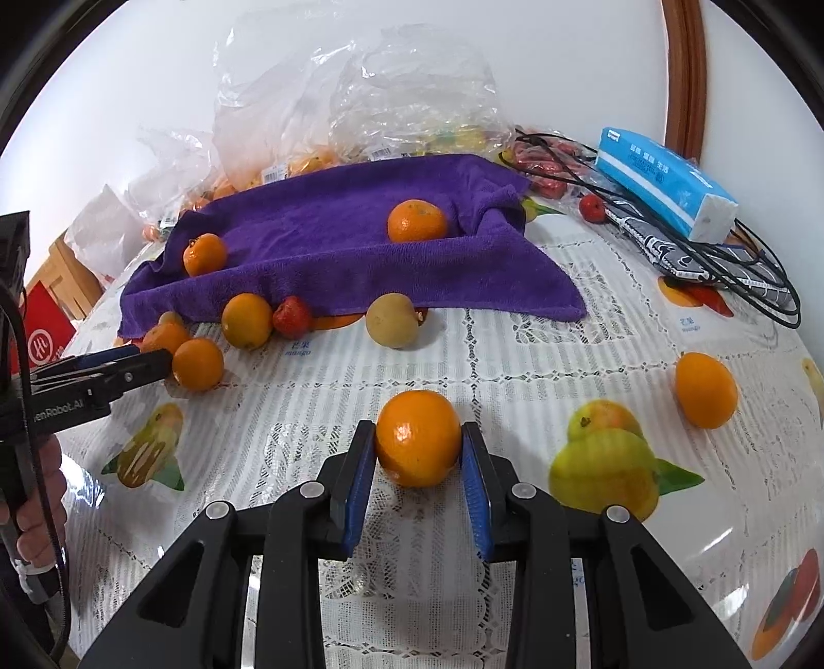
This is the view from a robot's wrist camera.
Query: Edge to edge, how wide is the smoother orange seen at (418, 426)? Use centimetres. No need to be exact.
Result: 3 cm
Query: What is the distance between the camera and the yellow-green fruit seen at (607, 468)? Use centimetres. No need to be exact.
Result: 11 cm
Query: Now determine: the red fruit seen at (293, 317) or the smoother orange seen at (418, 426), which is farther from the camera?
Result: the red fruit
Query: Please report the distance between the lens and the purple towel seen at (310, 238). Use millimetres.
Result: 259 mm
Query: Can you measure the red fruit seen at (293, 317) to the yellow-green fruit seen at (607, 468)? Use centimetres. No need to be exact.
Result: 17 cm
